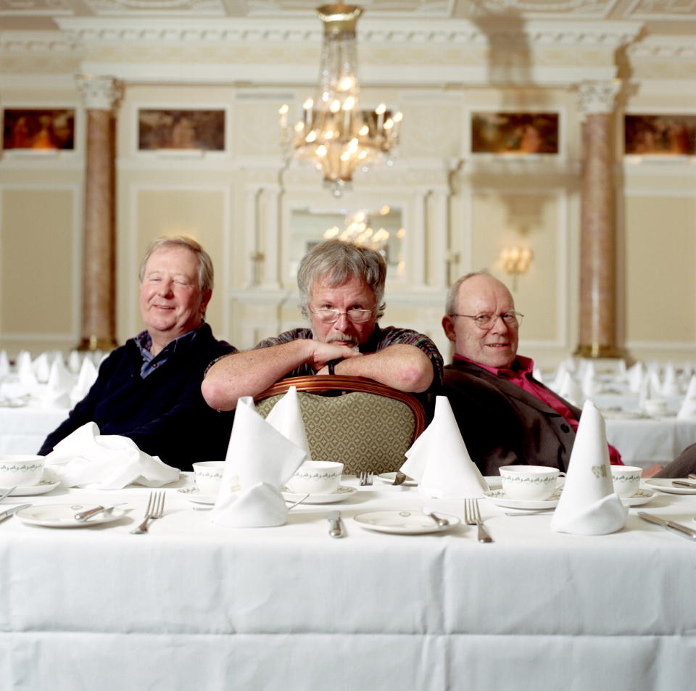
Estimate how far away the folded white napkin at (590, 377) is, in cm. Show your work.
Edge pixels: (589, 361), (589, 399)
True span ≈ 26.5 cm
Span in the image = 399 - 361 = 38 px
Focal length ≈ 860 px
Depth = focal length * true span / span in the image = 860 * 26.5 / 38 = 599.7 cm
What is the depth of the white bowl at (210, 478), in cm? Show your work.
Edge pixels: (208, 461), (208, 495)
True span ≈ 7.4 cm
Span in the image = 495 - 461 = 34 px
Depth = focal length * true span / span in the image = 860 * 7.4 / 34 = 187.2 cm
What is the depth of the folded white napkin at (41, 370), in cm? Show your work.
Edge pixels: (42, 353), (42, 383)
True span ≈ 23.4 cm
Span in the image = 383 - 353 = 30 px
Depth = focal length * true span / span in the image = 860 * 23.4 / 30 = 670.8 cm
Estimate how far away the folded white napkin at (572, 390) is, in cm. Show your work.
Edge pixels: (560, 378), (583, 404)
True span ≈ 19.9 cm
Span in the image = sqrt((583 - 560)^2 + (404 - 378)^2) = 35 px
Depth = focal length * true span / span in the image = 860 * 19.9 / 35 = 489.0 cm
